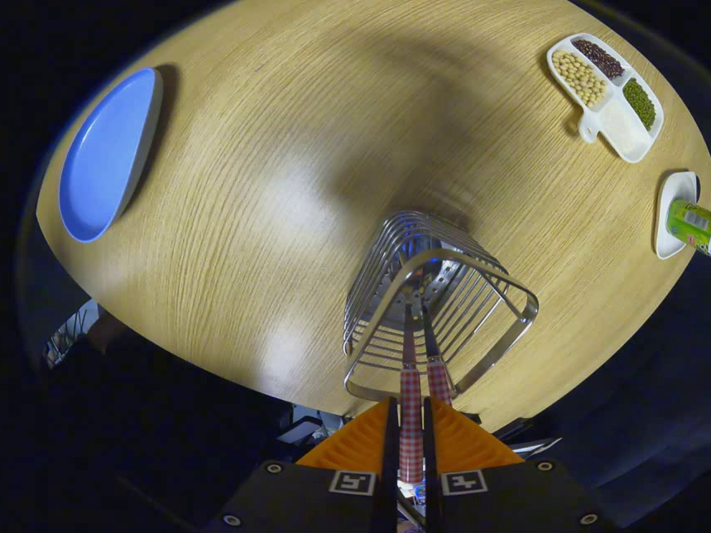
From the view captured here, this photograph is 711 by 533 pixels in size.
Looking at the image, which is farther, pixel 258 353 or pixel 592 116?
pixel 258 353

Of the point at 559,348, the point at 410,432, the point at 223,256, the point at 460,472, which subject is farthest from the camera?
the point at 559,348

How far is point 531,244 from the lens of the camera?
19.8cm

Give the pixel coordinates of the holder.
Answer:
(439,311)

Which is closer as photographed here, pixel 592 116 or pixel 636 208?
pixel 592 116

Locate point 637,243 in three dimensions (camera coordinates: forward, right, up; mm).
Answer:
(178, 308, 42)

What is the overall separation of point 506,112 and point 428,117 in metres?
0.06

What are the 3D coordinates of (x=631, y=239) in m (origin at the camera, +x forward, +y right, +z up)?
(0.178, 0.291, 0.045)

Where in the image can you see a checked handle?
(411, 427)

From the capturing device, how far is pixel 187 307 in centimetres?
24.1

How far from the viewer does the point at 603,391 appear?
1.119 ft

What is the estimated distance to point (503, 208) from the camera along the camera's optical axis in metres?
0.19

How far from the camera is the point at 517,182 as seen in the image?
0.574ft

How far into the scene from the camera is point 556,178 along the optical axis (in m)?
0.17

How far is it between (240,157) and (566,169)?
0.26 metres

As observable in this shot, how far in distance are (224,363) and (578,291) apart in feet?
1.36

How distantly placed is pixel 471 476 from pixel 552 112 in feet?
0.87

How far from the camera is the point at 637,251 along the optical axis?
0.18 m

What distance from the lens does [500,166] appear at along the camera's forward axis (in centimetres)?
17.1
